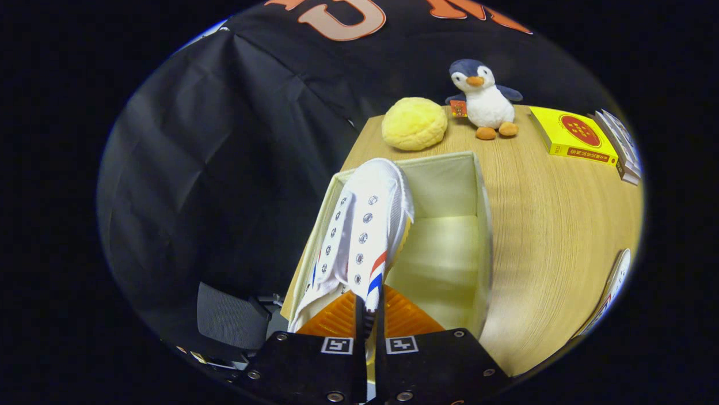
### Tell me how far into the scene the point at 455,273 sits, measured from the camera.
26.4 cm

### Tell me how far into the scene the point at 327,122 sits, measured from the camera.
95.0 cm

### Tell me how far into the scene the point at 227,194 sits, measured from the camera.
70.0 cm

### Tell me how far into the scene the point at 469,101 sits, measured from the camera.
34.2 cm

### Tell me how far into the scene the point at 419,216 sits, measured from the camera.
34.8 cm

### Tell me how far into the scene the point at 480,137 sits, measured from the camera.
37.3 cm

